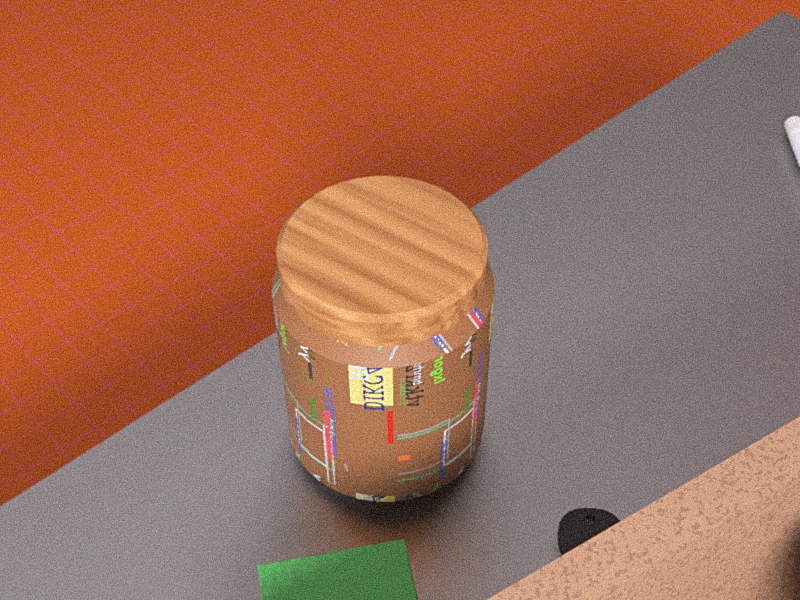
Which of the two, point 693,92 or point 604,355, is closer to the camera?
point 604,355

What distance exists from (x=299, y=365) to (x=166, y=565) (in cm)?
9.2

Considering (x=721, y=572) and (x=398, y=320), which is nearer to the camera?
(x=721, y=572)

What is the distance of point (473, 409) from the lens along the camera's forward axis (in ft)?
1.345

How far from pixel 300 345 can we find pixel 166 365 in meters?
0.964

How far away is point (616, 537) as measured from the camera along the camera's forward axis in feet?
0.916

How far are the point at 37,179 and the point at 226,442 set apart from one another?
1.185 metres

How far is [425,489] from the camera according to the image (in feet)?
1.383

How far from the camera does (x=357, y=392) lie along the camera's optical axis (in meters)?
0.377

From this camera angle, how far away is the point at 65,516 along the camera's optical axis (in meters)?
0.425

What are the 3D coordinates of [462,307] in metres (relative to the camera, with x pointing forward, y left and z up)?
(0.368, -0.020, -0.002)

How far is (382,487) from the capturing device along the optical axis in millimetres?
415

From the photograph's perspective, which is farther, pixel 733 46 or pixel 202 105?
pixel 202 105

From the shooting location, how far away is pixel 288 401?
0.416 meters

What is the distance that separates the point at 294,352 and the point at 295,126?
126.1cm

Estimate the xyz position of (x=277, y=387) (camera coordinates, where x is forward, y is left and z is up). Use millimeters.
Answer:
(467, 50, -36)

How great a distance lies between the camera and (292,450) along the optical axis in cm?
44.5

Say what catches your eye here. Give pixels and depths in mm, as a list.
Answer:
- jar (384, 335): 360 mm
